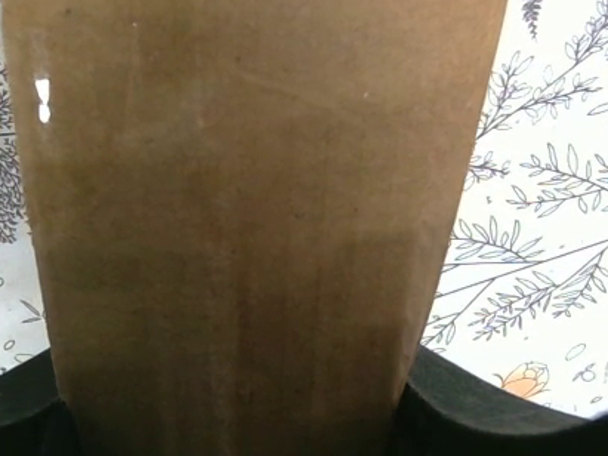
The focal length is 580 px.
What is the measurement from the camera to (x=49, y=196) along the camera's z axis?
0.069m

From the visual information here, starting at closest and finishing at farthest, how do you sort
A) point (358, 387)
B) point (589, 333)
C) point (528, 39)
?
point (358, 387)
point (528, 39)
point (589, 333)

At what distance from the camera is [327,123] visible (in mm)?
68

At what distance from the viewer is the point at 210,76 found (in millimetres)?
64

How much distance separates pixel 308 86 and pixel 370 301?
31 millimetres

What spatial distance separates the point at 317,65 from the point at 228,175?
1.6 cm

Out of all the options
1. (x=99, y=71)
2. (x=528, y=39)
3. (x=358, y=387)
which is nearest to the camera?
(x=99, y=71)

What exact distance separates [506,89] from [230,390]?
4.80 inches

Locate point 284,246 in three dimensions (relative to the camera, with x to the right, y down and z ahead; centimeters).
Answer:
(-0.3, 0.2, 7.3)

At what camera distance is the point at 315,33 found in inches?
2.52

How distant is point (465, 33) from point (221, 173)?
0.108 ft

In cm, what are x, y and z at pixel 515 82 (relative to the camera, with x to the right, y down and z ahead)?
(5.7, -4.0, 16.3)

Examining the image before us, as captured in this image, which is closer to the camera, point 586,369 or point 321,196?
point 321,196

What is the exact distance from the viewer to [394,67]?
0.068m

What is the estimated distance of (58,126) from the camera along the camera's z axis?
6.5 cm

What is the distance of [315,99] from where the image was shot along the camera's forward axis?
67 mm

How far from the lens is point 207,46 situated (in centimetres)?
6.2

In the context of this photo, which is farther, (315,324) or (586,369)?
(586,369)

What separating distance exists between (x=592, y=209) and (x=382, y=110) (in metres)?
0.141

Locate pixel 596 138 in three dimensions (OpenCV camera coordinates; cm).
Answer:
(8.4, -2.6, 17.4)

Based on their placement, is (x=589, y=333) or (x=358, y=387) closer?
(x=358, y=387)

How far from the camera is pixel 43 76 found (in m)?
0.063

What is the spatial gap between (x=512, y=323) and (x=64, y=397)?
0.165 meters
